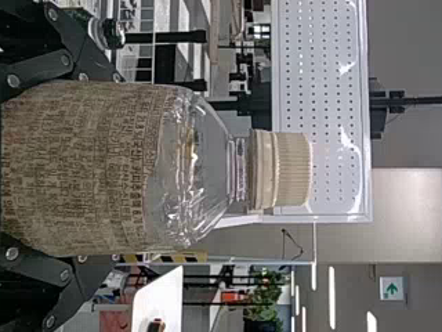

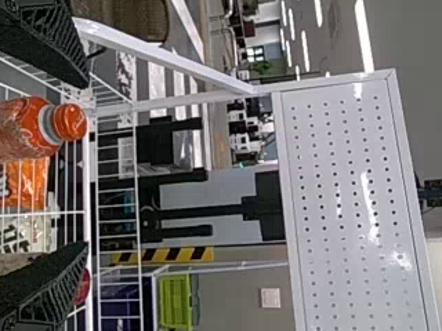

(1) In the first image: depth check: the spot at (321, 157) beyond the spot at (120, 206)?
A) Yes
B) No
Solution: A) Yes
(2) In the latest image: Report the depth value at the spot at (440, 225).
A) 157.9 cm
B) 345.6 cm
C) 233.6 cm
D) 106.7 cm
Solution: C) 233.6 cm
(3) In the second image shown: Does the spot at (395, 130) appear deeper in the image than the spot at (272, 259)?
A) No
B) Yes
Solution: A) No
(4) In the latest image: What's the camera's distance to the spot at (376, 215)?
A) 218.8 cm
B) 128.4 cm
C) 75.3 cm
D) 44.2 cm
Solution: D) 44.2 cm
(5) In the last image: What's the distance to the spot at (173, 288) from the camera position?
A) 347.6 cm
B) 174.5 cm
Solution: B) 174.5 cm
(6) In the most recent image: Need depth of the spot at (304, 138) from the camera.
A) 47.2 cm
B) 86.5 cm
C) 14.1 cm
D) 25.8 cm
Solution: A) 47.2 cm
